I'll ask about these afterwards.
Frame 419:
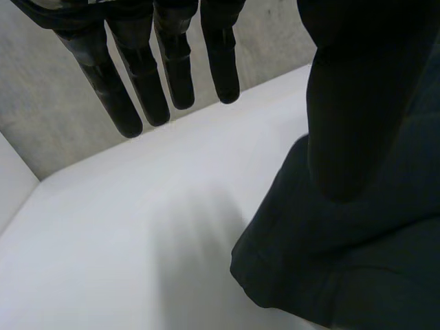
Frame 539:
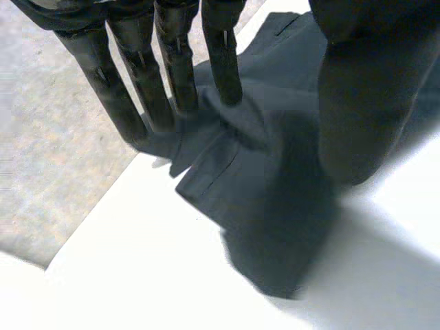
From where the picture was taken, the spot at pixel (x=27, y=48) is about 593 mm away.
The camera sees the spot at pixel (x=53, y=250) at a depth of 704 mm.
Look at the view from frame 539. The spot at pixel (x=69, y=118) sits 659 mm from the camera.
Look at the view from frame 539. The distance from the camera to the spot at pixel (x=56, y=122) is 649 mm.
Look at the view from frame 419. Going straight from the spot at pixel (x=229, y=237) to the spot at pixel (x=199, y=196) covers 97 mm.
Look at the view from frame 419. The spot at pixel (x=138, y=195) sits 425 mm from the camera.
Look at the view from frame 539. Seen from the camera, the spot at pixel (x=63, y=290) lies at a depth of 529 mm.
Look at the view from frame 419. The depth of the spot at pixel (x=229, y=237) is 290 mm.
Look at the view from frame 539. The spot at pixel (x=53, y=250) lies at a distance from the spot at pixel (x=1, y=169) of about 240 mm.
